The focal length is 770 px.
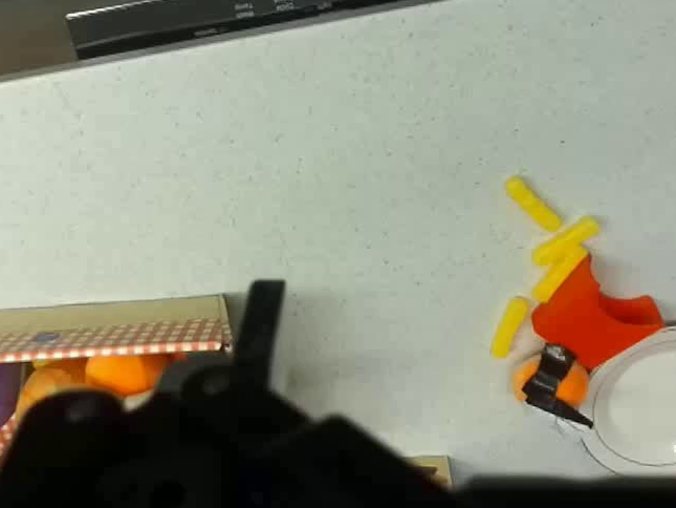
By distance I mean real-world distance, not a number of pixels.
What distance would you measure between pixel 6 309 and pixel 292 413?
0.575m

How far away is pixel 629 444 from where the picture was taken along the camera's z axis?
671mm

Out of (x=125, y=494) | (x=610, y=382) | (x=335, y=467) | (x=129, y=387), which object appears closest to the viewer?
(x=335, y=467)

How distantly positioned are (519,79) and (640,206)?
0.140 m

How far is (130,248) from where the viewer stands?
59.6 centimetres

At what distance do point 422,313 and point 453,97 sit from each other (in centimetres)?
18.1

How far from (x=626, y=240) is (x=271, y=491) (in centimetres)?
54.5

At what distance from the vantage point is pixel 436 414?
672mm

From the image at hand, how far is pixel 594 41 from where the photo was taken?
51.5 cm

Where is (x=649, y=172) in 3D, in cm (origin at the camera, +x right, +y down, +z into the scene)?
(22.9, -6.0, 56.1)

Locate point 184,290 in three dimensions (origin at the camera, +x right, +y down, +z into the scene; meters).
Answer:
(-0.122, 0.028, 0.615)

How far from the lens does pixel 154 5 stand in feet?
1.983

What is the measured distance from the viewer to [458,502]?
86 millimetres

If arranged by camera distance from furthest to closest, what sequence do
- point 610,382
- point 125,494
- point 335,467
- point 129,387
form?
point 610,382, point 129,387, point 125,494, point 335,467

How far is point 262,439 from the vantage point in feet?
0.330

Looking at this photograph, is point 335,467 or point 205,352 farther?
point 205,352

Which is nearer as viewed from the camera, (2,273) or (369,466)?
(369,466)

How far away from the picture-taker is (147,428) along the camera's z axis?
115 mm

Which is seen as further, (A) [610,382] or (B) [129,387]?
(A) [610,382]

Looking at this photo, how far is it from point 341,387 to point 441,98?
26.5cm

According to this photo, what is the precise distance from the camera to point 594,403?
2.103ft

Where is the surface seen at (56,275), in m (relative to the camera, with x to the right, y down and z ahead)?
(-0.222, 0.017, 0.609)

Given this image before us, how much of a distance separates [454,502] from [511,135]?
48.9 cm
